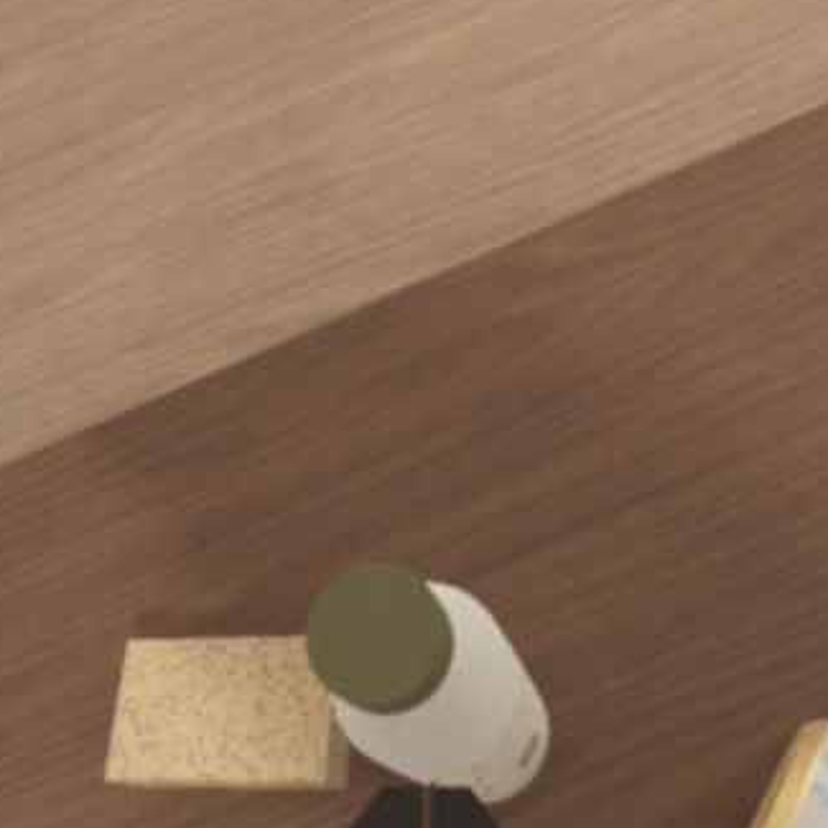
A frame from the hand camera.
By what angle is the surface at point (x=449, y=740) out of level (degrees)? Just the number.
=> 70
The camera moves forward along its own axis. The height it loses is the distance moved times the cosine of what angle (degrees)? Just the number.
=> 29
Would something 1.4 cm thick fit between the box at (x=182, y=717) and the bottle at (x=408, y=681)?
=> yes
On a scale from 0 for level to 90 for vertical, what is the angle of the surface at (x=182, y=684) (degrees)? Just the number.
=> 0
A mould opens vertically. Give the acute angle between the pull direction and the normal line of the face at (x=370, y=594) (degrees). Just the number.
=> 0
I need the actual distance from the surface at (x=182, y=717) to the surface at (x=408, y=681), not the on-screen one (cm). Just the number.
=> 15.9
